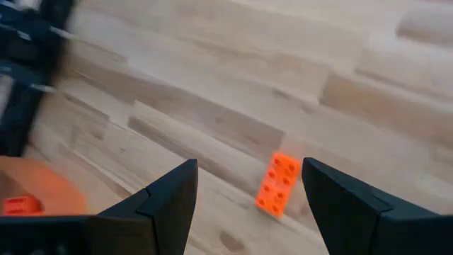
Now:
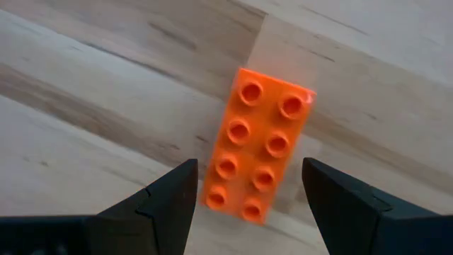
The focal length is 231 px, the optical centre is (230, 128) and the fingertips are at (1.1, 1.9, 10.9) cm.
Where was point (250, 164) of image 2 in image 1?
[275, 188]
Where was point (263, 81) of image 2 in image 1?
[281, 157]
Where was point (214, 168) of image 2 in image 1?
[261, 188]
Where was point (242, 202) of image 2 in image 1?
[271, 204]
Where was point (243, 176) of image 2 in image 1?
[272, 193]
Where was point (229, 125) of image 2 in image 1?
[268, 172]
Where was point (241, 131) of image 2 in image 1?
[272, 175]
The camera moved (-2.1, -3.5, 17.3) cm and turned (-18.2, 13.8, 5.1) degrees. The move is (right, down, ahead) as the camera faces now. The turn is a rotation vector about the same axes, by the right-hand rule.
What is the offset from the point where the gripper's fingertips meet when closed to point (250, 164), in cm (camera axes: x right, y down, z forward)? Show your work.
Match in image 1: (275, 188)
Lens distortion: small
With the camera's turn undone = (275, 188) rotated by (18.2, -13.8, -5.1) degrees = (220, 111)
Disparity in y = 111 - 164 = -53 px
Pixels from centre = 111 - 128 = -17 px
Depth = (focal length × move down - pixels from centre × move ahead) / disparity = (231 × (-3.5) - (-17) × 17.3) / (-53) = (-808.5 - (-294.1)) / (-53) = -514.4 / (-53) = 9.7 cm
Right of the camera = (x - centre x) × depth / focal length = (250 - 230) × 9.7 / 231 = 0.8 cm
Down from the camera = (y - centre y) × depth / focal length = (164 - 128) × 9.7 / 231 = 1.5 cm
From the fingertips = (right, down, depth) - fingertips = (0.8, 1.5, 9.7) - (1.1, 1.9, 10.9) = (-0.3, -0.4, -1.2) cm
Would closing now pinch that exact spot? yes
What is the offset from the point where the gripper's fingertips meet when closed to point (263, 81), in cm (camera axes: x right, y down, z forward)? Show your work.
Match in image 1: (281, 157)
Lens distortion: small
With the camera's turn undone = (281, 157) rotated by (18.2, -13.8, -5.1) degrees = (224, 81)
Disparity in x = 224 - 263 = -39 px
Pixels from centre = 224 - 230 = -6 px
Depth = (focal length × move right - pixels from centre × move ahead) / disparity = (231 × (-2.1) - (-6) × 17.3) / (-39) = (-485.1 - (-103.8)) / (-39) = -381.3 / (-39) = 9.8 cm
Right of the camera = (x - centre x) × depth / focal length = (263 - 230) × 9.8 / 231 = 1.4 cm
Down from the camera = (y - centre y) × depth / focal length = (81 - 128) × 9.8 / 231 = -2.0 cm
From the fingertips = (right, down, depth) - fingertips = (1.4, -2.0, 9.8) - (1.1, 1.9, 10.9) = (0.3, -3.9, -1.1) cm
Would closing now pinch that exact spot? no
